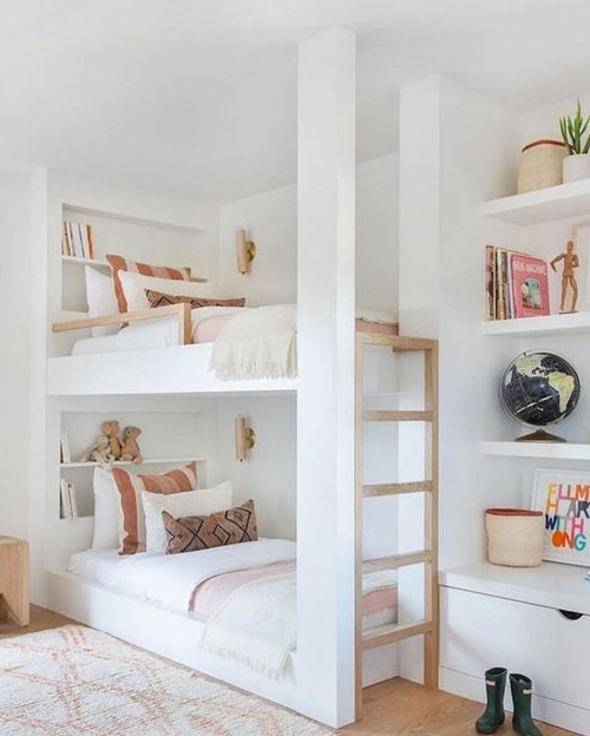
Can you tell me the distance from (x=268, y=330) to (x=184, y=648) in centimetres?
136

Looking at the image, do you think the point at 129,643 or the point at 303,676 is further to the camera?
the point at 129,643

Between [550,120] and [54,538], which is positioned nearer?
[550,120]

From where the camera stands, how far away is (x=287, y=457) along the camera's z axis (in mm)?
4473

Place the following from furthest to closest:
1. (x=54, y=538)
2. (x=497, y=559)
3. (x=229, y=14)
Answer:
(x=54, y=538)
(x=497, y=559)
(x=229, y=14)

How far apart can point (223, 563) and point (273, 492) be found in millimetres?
1046

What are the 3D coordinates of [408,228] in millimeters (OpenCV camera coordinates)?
(450, -551, 3136)

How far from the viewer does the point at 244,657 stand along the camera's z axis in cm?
289

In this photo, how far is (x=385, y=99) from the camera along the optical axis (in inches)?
128

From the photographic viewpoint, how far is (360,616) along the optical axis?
269 centimetres

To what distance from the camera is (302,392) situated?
9.02 feet

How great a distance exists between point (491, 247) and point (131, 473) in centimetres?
244

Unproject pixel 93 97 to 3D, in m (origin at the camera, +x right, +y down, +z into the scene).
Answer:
(-0.82, -1.11, 3.28)

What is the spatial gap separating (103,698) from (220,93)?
7.70ft

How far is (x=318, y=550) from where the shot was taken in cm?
268

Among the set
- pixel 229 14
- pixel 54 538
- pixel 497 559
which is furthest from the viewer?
pixel 54 538

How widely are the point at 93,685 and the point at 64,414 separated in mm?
1829

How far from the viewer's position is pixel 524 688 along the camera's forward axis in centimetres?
249

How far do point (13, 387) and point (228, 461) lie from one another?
4.39 ft

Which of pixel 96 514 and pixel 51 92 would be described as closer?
pixel 51 92

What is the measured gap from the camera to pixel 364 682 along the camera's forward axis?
297cm

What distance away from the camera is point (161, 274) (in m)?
4.51

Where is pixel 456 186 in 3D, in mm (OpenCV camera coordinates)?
(630, -708, 3105)
